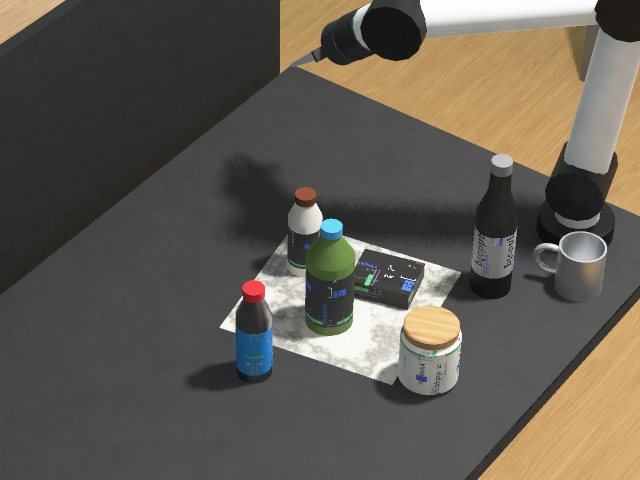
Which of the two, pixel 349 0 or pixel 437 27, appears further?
pixel 349 0

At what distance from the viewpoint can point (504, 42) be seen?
4815mm

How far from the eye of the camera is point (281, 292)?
115.52 inches

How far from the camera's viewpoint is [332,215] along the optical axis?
306.9 centimetres

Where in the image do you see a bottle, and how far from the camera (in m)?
(302,229), 2.903 m

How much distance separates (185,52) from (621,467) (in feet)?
4.029

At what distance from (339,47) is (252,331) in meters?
0.436

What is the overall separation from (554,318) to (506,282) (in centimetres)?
8.6

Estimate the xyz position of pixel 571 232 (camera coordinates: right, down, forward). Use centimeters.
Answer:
(36.3, -1.1, 293.2)

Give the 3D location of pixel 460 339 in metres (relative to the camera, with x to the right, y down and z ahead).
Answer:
(0.190, 0.134, 2.748)

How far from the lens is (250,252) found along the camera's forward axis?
3000 millimetres

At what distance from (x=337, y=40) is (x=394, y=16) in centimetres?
15.1

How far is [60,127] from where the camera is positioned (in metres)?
2.938

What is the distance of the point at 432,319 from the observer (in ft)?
9.020

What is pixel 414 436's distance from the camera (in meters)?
2.722

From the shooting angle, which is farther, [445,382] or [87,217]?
[87,217]

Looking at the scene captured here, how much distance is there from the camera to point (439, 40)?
4.816 metres

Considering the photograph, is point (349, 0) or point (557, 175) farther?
point (349, 0)
